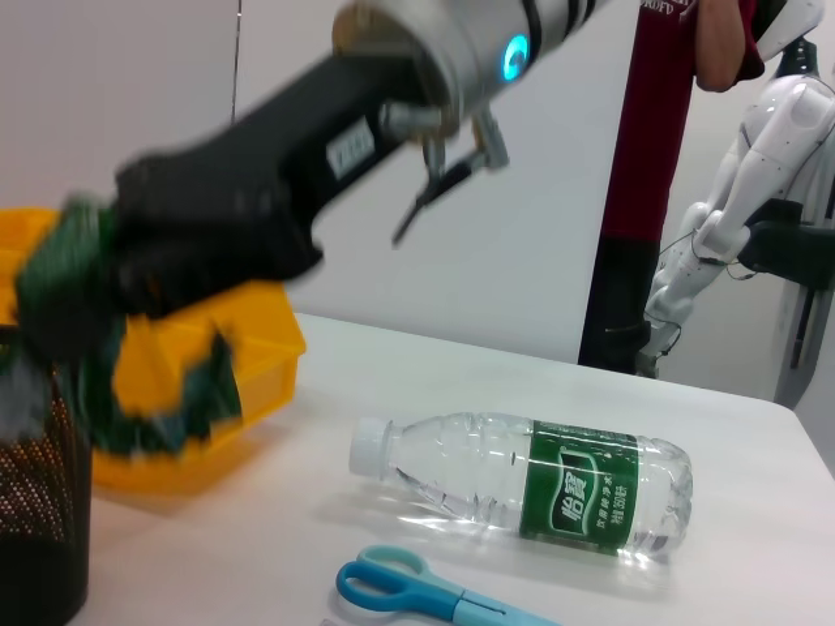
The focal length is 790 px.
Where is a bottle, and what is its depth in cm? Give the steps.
Position in the image: (607, 492)
Edge pixels: (352, 450), (690, 505)
Size in the image = √((690 − 352)² + (505 − 450)²) = 342 px
Real size ≈ 17.7 cm
Distance from the camera = focal length × real size / size in the image = 790 × 17.7 / 342 = 40.9 cm
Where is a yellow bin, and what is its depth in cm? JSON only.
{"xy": [253, 316], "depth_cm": 51.9}
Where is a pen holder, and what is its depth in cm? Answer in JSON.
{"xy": [45, 470], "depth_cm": 29.1}
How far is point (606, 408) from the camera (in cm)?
66.8
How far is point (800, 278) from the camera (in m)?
1.90
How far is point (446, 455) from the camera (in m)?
0.42
